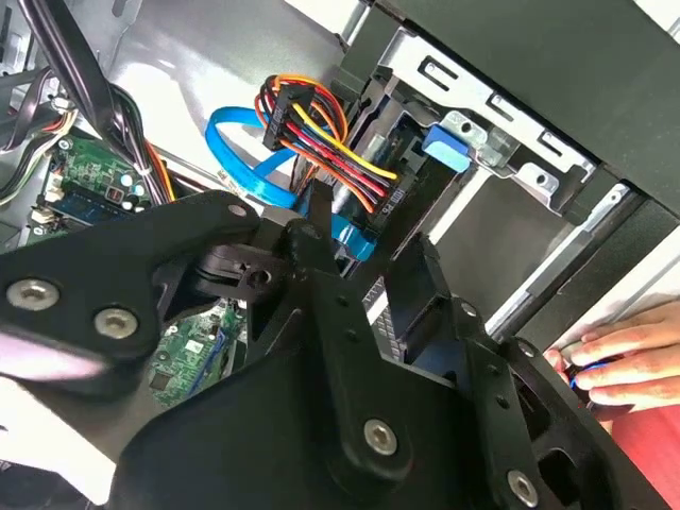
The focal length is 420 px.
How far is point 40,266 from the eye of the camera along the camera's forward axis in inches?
2.68

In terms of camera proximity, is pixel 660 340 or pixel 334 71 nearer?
pixel 334 71

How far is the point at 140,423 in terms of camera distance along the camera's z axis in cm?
6.6

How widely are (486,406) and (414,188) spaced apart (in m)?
0.09

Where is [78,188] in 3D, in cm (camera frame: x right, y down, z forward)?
(-18.0, -4.4, 28.8)

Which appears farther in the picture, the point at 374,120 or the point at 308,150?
the point at 374,120

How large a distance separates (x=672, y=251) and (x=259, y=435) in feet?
1.42

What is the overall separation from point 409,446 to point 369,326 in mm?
27

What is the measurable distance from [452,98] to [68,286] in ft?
0.36

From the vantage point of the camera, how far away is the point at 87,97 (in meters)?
0.17

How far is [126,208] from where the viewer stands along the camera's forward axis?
28.8 cm

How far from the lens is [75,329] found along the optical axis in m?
0.06

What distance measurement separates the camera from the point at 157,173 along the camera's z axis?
232mm

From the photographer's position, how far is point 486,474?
69 millimetres

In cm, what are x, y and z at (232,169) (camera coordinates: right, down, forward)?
(-4.0, -3.1, 15.7)

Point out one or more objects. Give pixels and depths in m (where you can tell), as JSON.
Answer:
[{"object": "flat blue ribbon cable", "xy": [224, 156]}, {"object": "black plug", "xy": [283, 114], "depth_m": 0.146}]

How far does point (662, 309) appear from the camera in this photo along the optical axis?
1.295ft

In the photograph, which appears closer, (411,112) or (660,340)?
(411,112)
